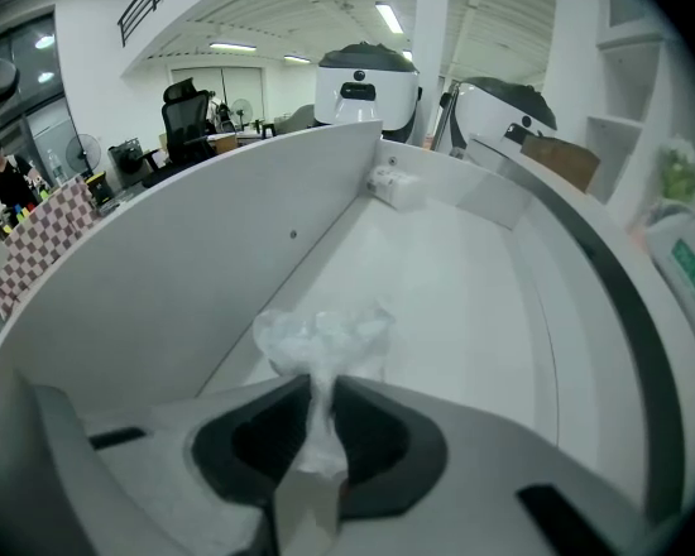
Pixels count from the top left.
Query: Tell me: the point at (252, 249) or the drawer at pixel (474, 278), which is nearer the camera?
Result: Should be the point at (252, 249).
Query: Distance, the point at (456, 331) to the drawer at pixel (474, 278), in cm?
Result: Around 8.1 cm.
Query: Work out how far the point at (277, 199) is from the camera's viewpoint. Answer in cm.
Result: Maybe 12.0 cm.
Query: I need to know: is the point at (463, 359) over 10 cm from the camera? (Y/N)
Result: Y.
